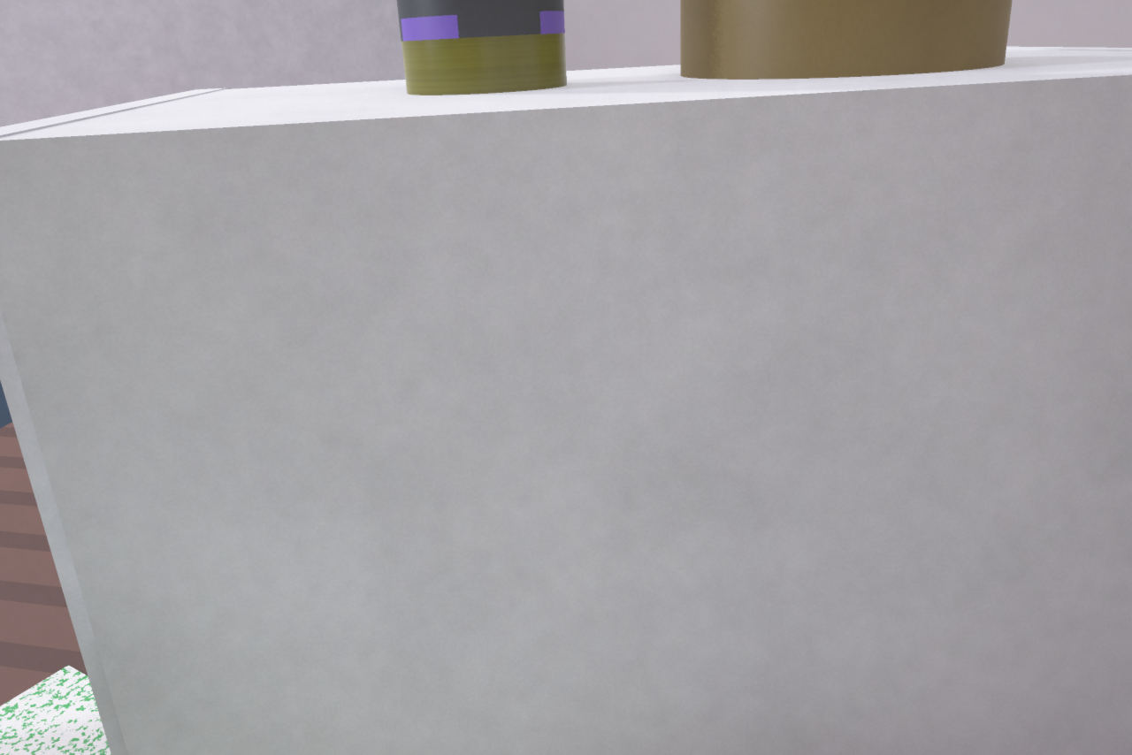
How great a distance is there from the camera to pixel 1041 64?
260mm

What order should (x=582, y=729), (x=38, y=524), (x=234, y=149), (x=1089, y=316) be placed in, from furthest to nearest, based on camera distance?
(x=38, y=524) > (x=582, y=729) > (x=1089, y=316) > (x=234, y=149)

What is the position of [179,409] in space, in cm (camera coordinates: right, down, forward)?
(-8.8, 0.7, 20.3)

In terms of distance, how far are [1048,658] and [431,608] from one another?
0.594 ft

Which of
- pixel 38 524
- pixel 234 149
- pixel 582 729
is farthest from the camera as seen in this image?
pixel 38 524

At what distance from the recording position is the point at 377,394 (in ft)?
0.681

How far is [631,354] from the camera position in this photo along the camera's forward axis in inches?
8.33

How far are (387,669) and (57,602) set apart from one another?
237mm

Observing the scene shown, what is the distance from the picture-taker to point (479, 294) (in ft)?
0.663

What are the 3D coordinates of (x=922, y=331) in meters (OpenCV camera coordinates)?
(0.088, -0.011, 0.219)

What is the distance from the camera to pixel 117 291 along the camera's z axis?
19.2cm

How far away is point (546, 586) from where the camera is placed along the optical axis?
23.2 centimetres

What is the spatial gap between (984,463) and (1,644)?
37.7cm

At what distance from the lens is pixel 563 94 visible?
233 millimetres

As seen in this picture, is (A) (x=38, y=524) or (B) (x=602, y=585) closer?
(B) (x=602, y=585)

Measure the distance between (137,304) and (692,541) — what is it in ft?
0.474

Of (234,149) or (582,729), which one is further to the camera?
(582,729)

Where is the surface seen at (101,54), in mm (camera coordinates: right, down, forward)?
(-1638, -1139, 3130)

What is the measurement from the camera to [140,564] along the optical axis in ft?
0.707

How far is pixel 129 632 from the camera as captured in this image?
8.73 inches

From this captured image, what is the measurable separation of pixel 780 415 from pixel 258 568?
0.443ft

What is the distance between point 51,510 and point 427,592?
92 mm

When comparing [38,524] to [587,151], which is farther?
[38,524]
